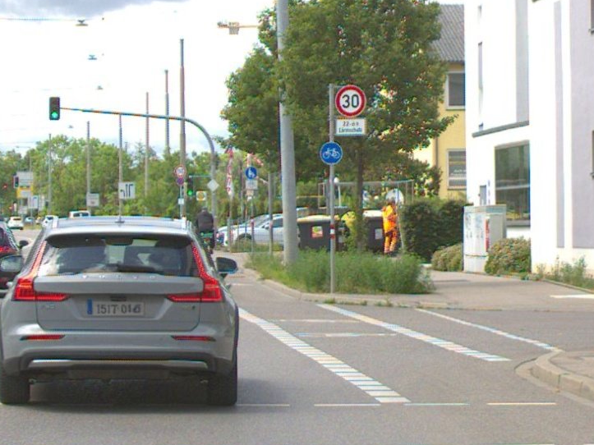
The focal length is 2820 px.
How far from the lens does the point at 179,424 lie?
823 inches

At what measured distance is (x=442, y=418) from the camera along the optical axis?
2170 centimetres

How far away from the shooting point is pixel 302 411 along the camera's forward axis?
22224 millimetres

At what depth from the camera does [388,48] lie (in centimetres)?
5750

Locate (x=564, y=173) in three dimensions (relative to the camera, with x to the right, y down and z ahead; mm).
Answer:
(5919, -1079, 62462)

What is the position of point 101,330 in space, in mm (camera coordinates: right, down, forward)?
(-1428, 787, 20574)

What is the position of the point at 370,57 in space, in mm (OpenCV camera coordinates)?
(1491, -3309, 56612)

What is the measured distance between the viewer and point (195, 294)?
810 inches

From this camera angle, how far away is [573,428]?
67.7ft

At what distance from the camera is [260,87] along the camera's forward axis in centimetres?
7732

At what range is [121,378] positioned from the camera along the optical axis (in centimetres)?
2060

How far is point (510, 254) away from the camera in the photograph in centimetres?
6709
